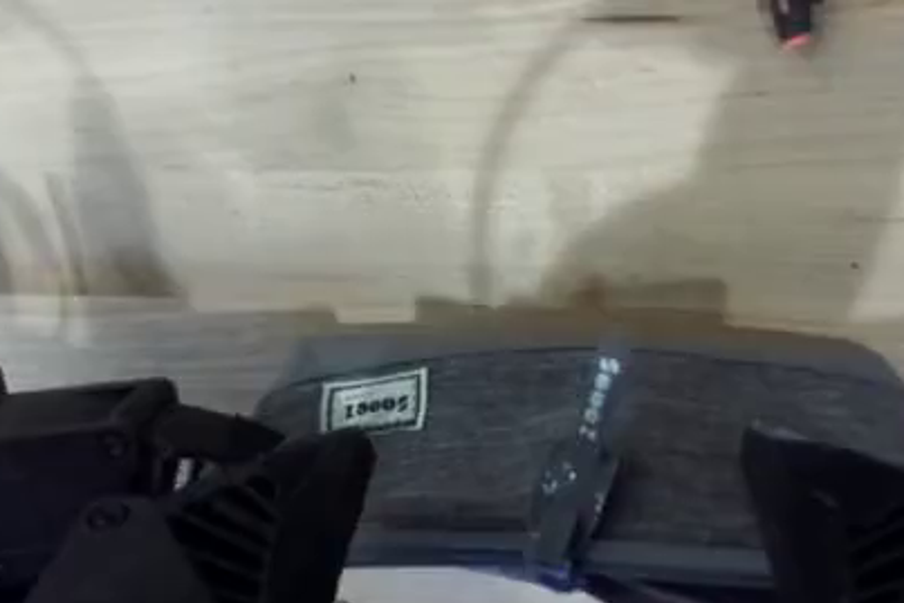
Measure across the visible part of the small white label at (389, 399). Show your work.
Real size ≈ 3.5 cm
Endpoints: (320, 404), (428, 397)
Size in the image = √((428 − 320)² + (404 − 397)²) = 108 px
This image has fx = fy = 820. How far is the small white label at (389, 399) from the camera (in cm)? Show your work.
Distance = focal length × real size / size in the image = 820 × 3.5 / 108 = 26.6 cm
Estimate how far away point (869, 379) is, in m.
0.25
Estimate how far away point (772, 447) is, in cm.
16.7
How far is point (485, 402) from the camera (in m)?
0.24
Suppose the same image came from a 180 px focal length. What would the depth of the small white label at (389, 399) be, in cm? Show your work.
Distance = focal length × real size / size in the image = 180 × 3.5 / 108 = 5.8 cm
